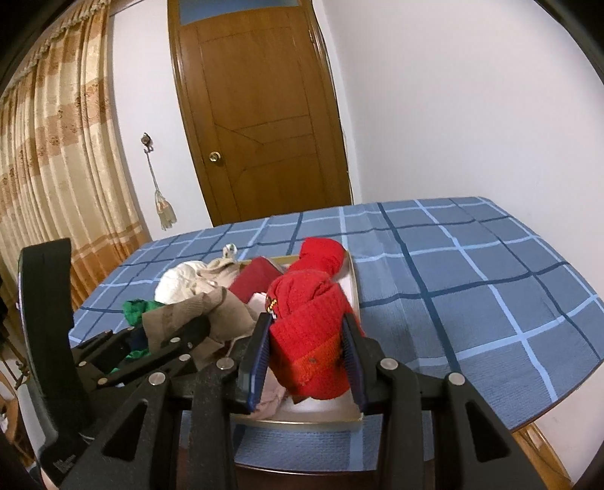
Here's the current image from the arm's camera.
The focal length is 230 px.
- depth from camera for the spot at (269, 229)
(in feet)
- 1.8 ft.
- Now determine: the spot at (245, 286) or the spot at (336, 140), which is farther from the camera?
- The spot at (336, 140).
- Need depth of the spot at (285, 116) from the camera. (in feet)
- 3.8 ft.
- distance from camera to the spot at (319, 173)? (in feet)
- 4.5 ft.
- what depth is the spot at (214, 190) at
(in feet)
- 4.1 ft.
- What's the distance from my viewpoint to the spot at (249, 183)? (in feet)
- 4.2 ft.
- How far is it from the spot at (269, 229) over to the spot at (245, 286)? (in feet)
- 1.0 ft.
